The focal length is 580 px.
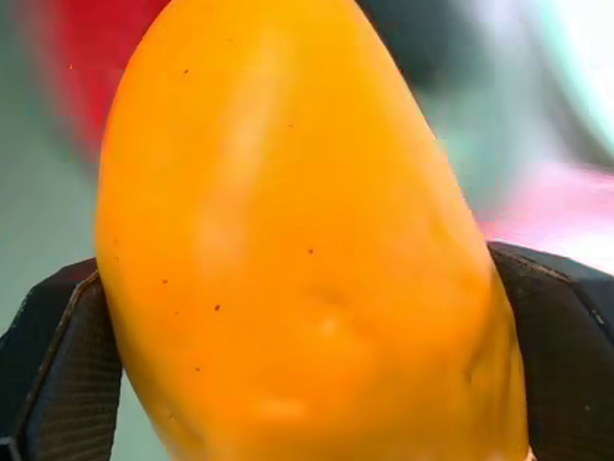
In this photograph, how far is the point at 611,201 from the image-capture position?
0.803ft

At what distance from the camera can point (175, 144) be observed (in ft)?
0.234

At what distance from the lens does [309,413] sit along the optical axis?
0.219 feet

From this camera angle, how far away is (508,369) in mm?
81

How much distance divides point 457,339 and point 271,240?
0.027m

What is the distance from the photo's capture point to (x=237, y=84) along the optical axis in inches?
2.75

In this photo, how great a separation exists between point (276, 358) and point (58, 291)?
30 millimetres

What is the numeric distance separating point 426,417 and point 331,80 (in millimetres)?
42

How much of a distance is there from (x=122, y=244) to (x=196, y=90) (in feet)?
0.071

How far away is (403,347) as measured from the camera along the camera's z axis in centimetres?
6.9

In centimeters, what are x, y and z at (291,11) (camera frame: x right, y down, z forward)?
(-0.2, -2.8, 7.4)

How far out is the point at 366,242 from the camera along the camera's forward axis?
0.069 m

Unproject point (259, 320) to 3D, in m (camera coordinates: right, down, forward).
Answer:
(-0.006, 0.011, 0.068)

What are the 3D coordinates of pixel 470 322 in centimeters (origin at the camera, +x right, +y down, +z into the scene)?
(2.1, 1.2, 7.6)

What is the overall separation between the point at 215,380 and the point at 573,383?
0.142 feet

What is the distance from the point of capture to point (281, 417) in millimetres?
67

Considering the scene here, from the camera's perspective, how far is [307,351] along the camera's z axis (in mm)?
67
